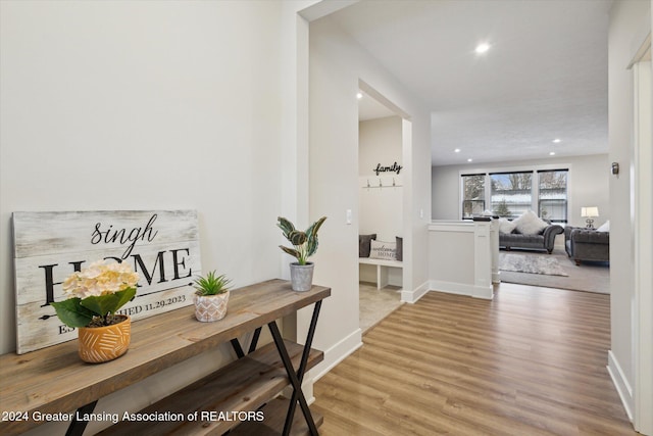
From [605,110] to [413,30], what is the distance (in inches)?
164

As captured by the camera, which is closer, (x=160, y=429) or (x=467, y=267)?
(x=160, y=429)

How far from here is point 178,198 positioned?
1300 mm

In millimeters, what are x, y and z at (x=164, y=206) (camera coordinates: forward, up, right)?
(1252, 46, -669)

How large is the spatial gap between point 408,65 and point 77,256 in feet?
10.7

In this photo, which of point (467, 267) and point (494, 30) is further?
point (467, 267)

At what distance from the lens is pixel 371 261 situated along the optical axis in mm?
4438

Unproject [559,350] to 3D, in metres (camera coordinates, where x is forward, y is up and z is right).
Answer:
(2.52, -1.10, 1.94)

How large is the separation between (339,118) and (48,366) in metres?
2.15

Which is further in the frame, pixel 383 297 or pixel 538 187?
pixel 538 187

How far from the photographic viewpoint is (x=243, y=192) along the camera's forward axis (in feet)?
5.26

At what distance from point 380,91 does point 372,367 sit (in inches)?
100

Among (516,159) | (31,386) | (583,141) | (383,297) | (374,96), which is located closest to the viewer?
(31,386)

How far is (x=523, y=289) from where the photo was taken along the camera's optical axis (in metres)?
4.42

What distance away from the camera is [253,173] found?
65.4 inches

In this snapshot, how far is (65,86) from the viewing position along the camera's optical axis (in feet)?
3.24

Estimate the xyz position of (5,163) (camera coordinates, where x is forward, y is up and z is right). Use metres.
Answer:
(0.88, 0.16, -0.93)

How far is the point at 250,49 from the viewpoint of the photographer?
164 centimetres

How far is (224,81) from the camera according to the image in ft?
4.91

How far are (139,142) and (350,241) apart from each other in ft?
5.65

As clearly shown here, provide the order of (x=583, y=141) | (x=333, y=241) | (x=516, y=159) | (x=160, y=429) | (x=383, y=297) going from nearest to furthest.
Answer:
(x=160, y=429) → (x=333, y=241) → (x=383, y=297) → (x=583, y=141) → (x=516, y=159)

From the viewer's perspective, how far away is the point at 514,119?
17.1 ft

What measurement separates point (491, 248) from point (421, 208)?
1.52 metres
